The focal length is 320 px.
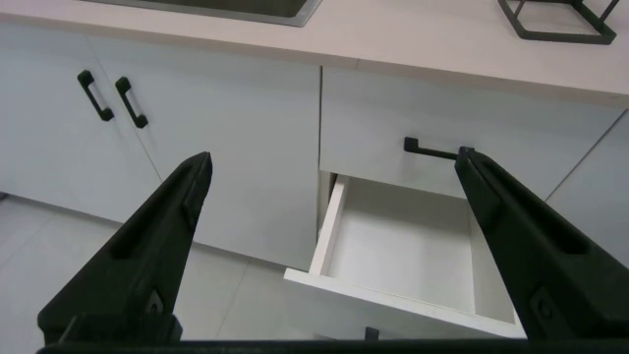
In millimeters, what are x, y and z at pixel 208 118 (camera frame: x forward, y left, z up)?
(577, 188, 115)

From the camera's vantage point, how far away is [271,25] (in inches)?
18.71

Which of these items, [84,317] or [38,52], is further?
[38,52]

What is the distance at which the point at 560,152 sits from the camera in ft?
1.482

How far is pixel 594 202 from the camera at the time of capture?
496 mm

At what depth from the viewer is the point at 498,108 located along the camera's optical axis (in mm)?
427

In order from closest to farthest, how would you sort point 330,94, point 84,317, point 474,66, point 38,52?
point 84,317 < point 474,66 < point 330,94 < point 38,52

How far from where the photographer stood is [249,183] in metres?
0.683

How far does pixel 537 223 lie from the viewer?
9.1 cm

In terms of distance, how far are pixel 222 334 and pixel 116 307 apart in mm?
949

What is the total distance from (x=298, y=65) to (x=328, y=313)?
0.381 m

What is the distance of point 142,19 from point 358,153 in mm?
399

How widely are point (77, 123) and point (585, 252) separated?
2.827ft

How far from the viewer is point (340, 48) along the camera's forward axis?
425 mm

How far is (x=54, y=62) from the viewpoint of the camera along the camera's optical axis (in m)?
0.581

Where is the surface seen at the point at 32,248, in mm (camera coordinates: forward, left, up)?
(1082, 945, -220)

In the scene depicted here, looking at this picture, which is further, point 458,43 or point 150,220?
point 458,43

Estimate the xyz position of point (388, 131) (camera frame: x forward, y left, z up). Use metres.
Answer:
(0.498, -0.115, 0.079)

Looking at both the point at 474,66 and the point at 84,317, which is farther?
the point at 474,66

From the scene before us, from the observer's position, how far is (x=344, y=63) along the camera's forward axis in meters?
0.418

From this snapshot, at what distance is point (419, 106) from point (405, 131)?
47 mm

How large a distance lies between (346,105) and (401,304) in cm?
29.5

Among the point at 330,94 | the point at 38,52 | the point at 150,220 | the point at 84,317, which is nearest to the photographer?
the point at 84,317
